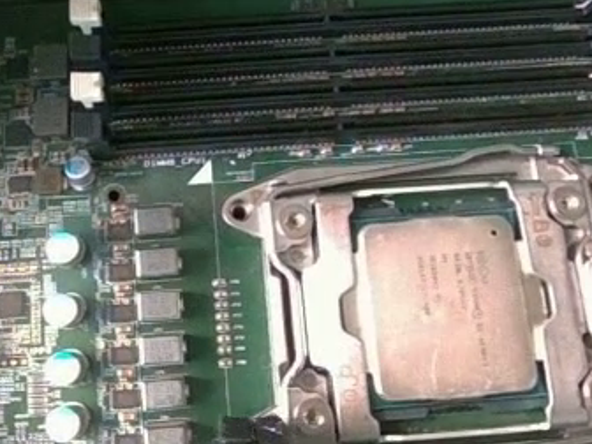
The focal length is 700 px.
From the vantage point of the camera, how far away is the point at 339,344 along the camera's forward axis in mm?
169

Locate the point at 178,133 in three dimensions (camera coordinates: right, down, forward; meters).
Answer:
(-0.030, -0.023, 0.178)

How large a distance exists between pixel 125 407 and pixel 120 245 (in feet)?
0.129

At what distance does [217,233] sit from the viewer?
6.99 inches

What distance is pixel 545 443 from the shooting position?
175mm

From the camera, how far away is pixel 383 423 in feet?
0.561

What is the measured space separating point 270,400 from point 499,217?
0.072 m

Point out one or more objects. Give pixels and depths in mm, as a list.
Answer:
- thin lever rod (390, 171): 181 mm
- cpu cover (307, 309): 171 mm

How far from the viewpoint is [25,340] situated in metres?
0.167

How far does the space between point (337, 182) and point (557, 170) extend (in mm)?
58

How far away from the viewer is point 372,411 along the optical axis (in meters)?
0.170

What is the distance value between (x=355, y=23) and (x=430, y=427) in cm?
10.4

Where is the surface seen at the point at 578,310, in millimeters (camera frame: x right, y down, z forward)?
(68, 21, 179)

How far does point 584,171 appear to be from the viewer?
0.191 meters

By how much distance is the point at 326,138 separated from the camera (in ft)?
0.599
